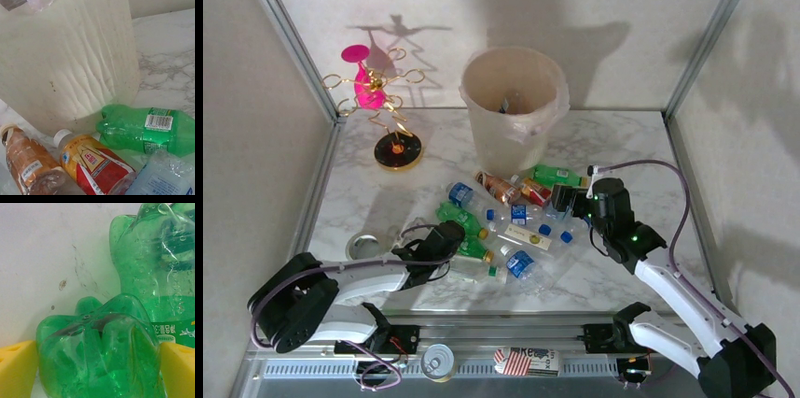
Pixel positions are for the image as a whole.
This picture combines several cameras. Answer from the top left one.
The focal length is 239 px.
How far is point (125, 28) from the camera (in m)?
0.29
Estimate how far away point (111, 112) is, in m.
0.31
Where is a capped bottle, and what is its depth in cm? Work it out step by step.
Location: (157, 130)
Edges: (160, 149), (165, 109)
Size in pixels = sqrt((165 - 160)**2 + (149 - 109)**2) = 40 px
Physical size ~ 4.9 cm
Depth = focal length * physical size / size in pixels = 239 * 4.9 / 40 = 29.3 cm
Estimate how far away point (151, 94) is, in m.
0.39
